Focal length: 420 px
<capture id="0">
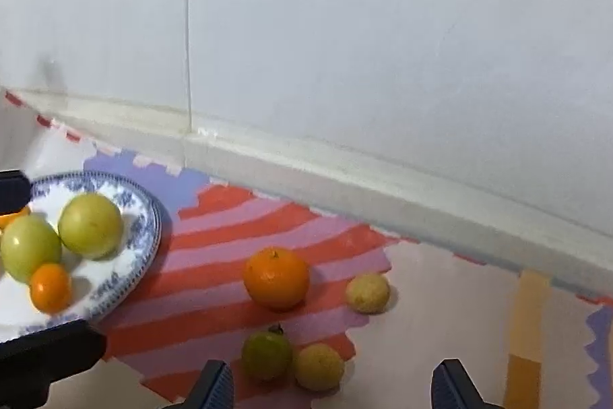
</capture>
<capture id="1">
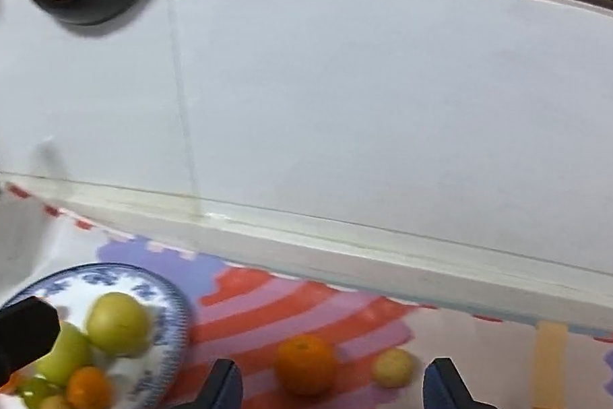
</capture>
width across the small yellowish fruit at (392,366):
2.8 centimetres
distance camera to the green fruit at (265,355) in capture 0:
21.6 centimetres
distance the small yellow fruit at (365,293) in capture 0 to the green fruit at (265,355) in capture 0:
7.8 centimetres
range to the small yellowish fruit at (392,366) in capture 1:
26.5 centimetres
